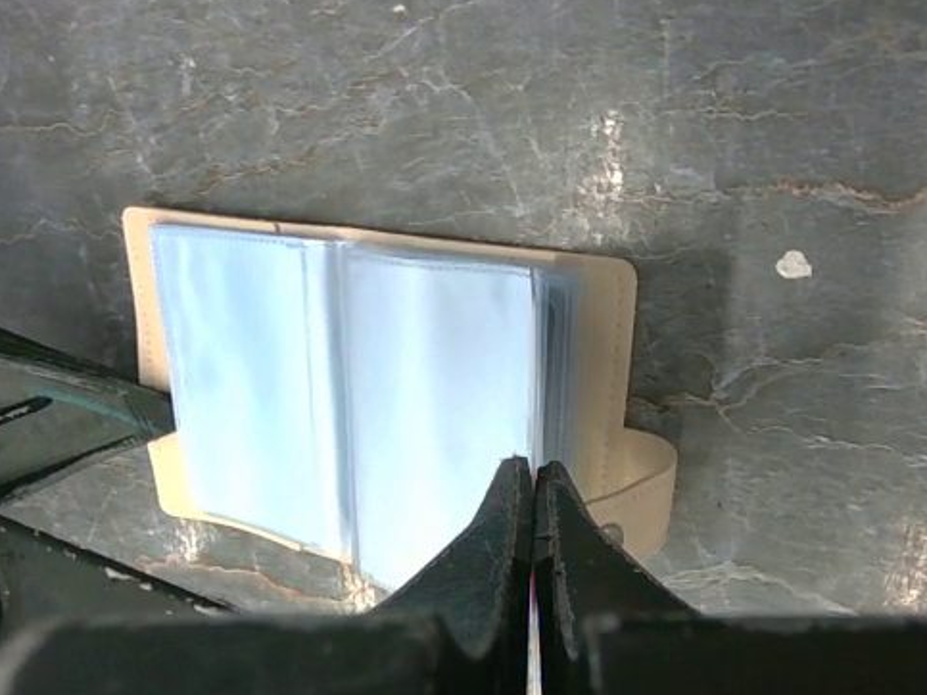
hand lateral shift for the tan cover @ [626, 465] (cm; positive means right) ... 2.3
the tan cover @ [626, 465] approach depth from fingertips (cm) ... 2.5
